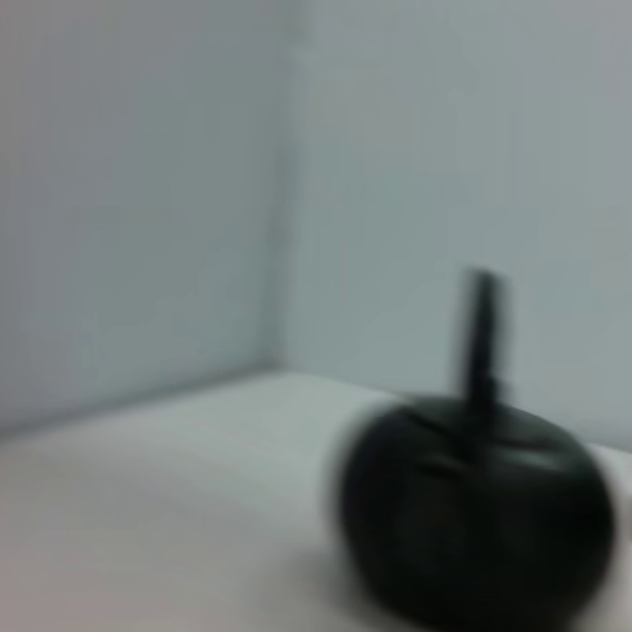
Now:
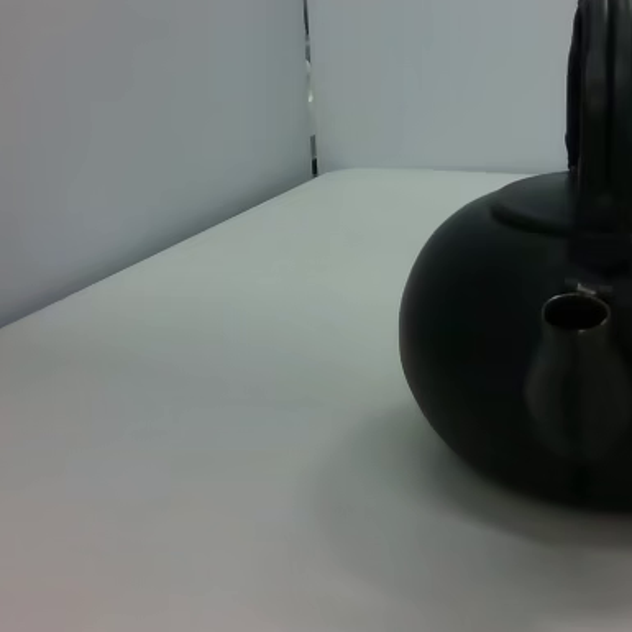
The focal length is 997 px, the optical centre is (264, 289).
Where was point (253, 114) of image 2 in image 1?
[236, 314]
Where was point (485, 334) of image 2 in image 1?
[387, 491]
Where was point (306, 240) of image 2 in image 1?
[263, 421]
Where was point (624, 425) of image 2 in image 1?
[465, 562]
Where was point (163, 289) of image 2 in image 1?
[146, 438]
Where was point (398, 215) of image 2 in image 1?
[339, 416]
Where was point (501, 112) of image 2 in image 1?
[433, 349]
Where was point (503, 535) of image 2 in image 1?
out of view
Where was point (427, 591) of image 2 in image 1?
out of view
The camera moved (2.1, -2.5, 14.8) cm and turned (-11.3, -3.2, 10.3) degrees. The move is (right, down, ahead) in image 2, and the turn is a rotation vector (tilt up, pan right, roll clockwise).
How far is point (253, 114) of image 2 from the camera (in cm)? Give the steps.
Match in image 1: (236, 314)
Lens distortion: small
Corrected for the turn = (236, 314) rotated by (11.3, 3.2, -10.3) degrees = (279, 116)
Parallax in x = 279 − 253 = 26 px
Pixels from centre = 279 − 264 = 15 px
Depth = (focal length × move right − pixels from centre × move ahead) ÷ parallax = (997 × 2.1 − 15 × 14.8) ÷ 26 = (2093.7 − 222) ÷ 26 = 1871.7 ÷ 26 = 72.0 cm
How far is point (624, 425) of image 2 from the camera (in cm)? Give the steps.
Match in image 1: (465, 562)
Lens distortion: small
Corrected for the turn = (465, 562) rotated by (11.3, 3.2, -10.3) degrees = (544, 318)
Parallax in y = 318 − 425 = -107 px
Pixels from centre = 318 − 289 = 29 px
Depth = (focal length × move down − pixels from centre × move ahead) ÷ parallax = (997 × (-2.5) − 29 × 14.8) ÷ (-107) = (-2492.5 − 429.2) ÷ (-107) = -2921.7 ÷ (-107) = 27.3 cm
